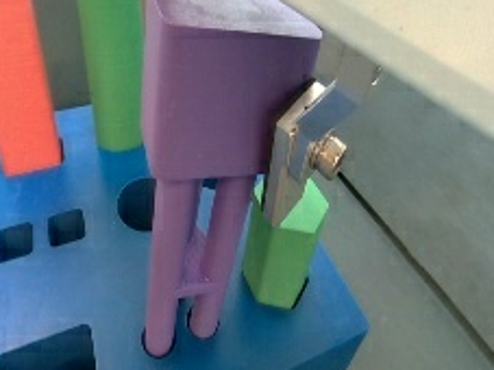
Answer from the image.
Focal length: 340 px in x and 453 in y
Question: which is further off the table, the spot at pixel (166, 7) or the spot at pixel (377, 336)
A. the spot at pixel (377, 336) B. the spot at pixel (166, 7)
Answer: B.

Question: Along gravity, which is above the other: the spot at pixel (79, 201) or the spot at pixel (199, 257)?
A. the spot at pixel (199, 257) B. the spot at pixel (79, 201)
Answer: A.

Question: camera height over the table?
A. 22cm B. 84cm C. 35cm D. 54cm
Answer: A.

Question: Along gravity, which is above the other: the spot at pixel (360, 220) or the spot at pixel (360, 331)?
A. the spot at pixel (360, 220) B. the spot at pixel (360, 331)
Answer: B.

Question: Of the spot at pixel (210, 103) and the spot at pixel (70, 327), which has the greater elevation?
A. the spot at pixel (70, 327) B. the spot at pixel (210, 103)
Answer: B.

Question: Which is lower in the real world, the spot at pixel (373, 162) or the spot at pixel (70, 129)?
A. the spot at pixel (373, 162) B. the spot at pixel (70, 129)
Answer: A.

